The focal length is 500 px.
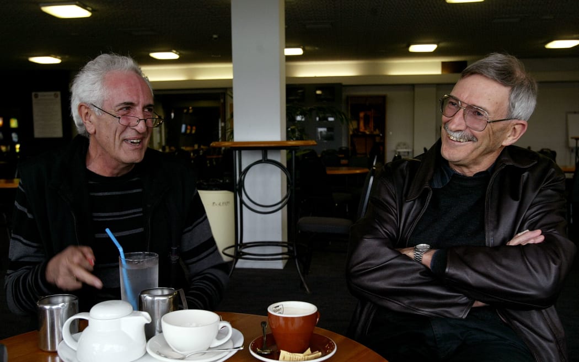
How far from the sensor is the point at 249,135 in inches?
186

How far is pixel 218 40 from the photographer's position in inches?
340

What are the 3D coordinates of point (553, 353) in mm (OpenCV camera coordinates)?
(779, 509, 1466)

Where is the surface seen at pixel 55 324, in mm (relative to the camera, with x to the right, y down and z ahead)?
(-484, 297, 1026)

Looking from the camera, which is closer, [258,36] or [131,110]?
[131,110]

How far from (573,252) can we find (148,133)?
4.60 feet

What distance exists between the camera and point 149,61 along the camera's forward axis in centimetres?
1117

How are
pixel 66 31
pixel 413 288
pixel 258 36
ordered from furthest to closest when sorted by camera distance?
1. pixel 66 31
2. pixel 258 36
3. pixel 413 288

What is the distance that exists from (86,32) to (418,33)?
5.34 meters

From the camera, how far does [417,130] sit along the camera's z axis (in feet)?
38.5

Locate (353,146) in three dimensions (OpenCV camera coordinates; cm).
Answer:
(157, -85, 1220)

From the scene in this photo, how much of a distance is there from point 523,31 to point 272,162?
5.94m

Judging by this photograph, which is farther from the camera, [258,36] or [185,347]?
[258,36]

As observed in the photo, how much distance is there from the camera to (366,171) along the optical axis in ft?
21.6

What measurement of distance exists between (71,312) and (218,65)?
11278 millimetres

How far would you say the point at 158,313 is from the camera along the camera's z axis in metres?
1.04

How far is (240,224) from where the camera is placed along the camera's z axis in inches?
173

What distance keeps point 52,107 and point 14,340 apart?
12.4 m

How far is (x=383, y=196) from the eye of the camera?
1777 millimetres

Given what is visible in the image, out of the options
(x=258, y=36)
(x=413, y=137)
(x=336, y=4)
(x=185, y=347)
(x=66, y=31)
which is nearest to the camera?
(x=185, y=347)

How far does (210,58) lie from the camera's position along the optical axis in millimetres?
10859

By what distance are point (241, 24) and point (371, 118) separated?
7.83 m

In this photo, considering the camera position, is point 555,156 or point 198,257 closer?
point 198,257
